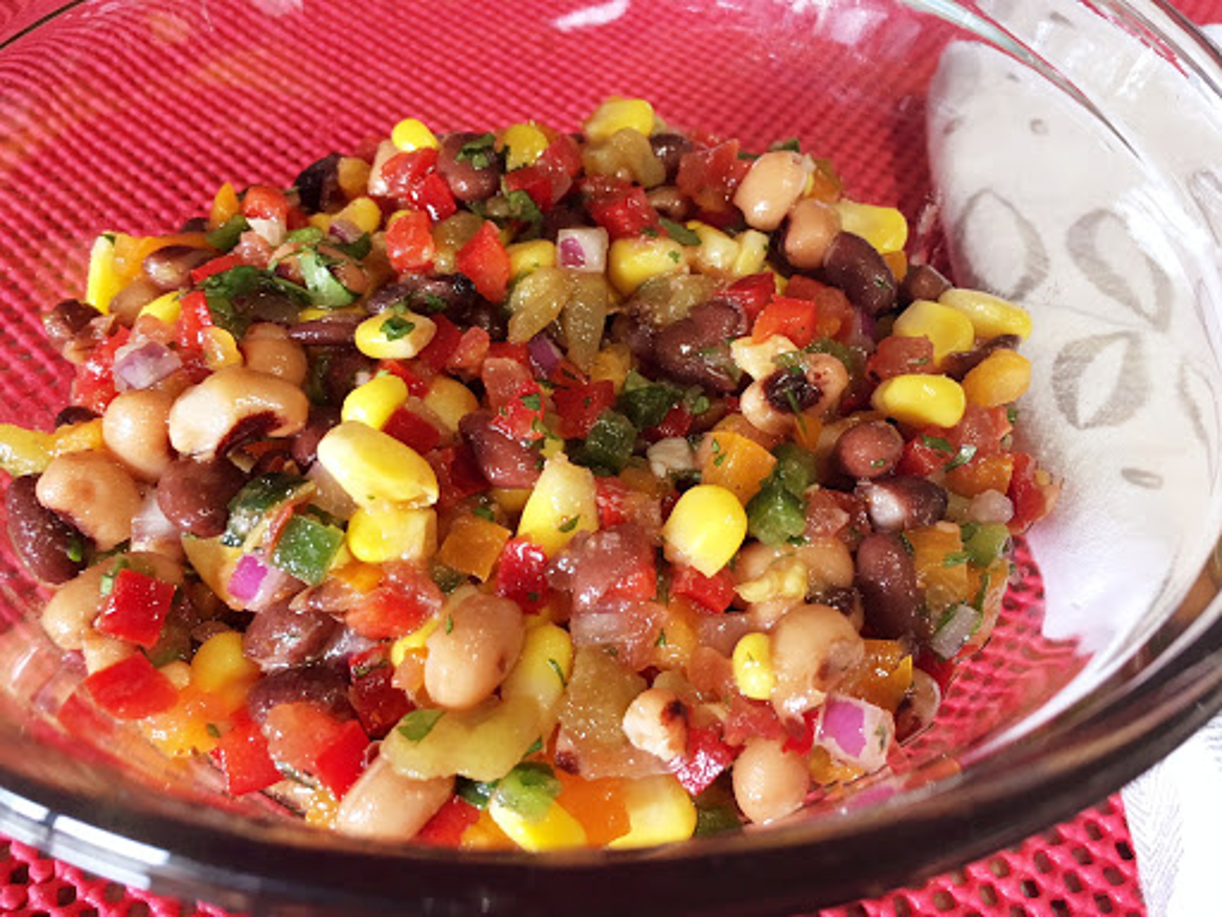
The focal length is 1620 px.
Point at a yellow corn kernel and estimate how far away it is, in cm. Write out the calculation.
Location: (375, 466)
Edges: (321, 440), (435, 495)
Size in the image = sqrt((435 - 321)**2 + (495 - 440)**2) = 127 px
Physical size ~ 1.2 cm
Distance from the camera = focal length * physical size / size in the image = 1620 * 1.2 / 127 = 15.3 cm
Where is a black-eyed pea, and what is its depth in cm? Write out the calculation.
Location: (473, 650)
Edges: (440, 705), (504, 600)
Size in the image = sqrt((504 - 440)**2 + (705 - 600)**2) = 123 px
Physical size ~ 1.1 cm
Distance from the camera = focal length * physical size / size in the image = 1620 * 1.1 / 123 = 14.5 cm
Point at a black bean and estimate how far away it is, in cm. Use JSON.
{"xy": [301, 691], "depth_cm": 14.8}
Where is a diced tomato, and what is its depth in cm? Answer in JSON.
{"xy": [395, 607], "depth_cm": 15.2}
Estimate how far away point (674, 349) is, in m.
0.173
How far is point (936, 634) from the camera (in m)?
0.161
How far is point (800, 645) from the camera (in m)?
0.146
